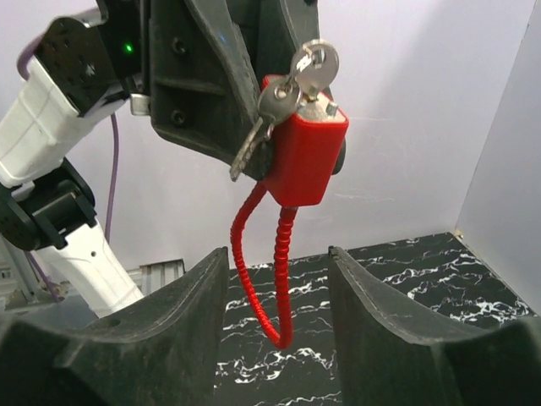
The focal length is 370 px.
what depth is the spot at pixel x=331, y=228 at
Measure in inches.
35.7 in.
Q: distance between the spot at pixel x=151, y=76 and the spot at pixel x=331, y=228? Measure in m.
0.782 m.
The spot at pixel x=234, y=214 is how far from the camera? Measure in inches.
32.2 in.
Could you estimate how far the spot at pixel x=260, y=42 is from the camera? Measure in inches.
6.6 in.
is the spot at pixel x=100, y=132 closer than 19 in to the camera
No.
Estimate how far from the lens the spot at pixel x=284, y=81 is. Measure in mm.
103 mm.
